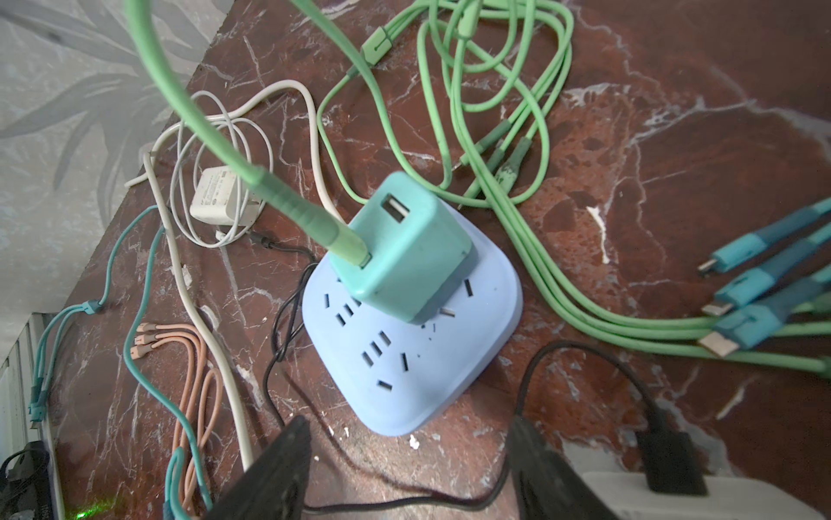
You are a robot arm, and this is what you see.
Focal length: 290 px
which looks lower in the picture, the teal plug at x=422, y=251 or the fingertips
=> The fingertips.
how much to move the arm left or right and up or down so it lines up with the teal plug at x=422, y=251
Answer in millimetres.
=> Right: 7 mm, up: 47 mm.
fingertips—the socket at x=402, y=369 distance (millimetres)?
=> 37 mm.
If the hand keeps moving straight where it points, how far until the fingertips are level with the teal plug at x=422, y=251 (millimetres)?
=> 25 mm.
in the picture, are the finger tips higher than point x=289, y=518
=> Yes.
